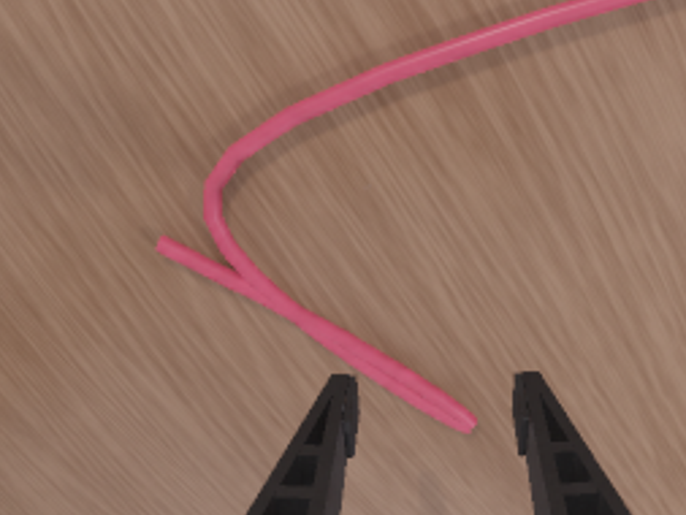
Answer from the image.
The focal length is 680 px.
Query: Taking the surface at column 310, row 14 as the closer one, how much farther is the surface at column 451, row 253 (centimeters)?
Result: 3.0
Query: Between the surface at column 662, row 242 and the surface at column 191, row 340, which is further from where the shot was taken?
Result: surface at column 191, row 340
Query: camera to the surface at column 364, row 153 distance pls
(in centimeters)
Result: 20.3
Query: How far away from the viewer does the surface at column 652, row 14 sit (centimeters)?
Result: 17.2
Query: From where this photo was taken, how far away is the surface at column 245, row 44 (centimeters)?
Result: 19.2
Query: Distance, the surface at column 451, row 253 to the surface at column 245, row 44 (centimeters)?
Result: 9.2
